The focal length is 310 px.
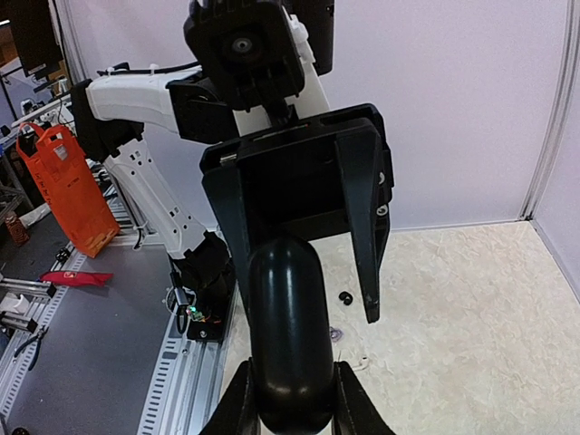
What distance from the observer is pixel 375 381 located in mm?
413

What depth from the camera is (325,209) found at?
0.172 meters

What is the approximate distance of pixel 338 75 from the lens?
507 mm

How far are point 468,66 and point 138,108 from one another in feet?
1.811

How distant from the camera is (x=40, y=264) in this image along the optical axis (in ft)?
6.347

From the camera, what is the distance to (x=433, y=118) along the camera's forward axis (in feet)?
1.779

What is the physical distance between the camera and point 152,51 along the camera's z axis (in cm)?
48.6

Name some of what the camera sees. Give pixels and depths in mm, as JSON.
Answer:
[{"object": "orange bag", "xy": [68, 190], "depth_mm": 610}]

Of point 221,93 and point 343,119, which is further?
point 343,119

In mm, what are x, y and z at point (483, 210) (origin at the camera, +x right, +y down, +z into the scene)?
(480, -14, 672)

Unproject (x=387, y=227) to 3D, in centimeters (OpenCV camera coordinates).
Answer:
(5.1, 0.6, 15.9)

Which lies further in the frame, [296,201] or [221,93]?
[296,201]

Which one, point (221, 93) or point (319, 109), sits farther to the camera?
point (319, 109)

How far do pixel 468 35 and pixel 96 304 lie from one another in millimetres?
940

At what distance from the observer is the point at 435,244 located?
0.618 metres

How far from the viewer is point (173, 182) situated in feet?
2.250

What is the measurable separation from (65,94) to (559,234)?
1344 millimetres

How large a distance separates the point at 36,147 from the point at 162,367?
0.549 m
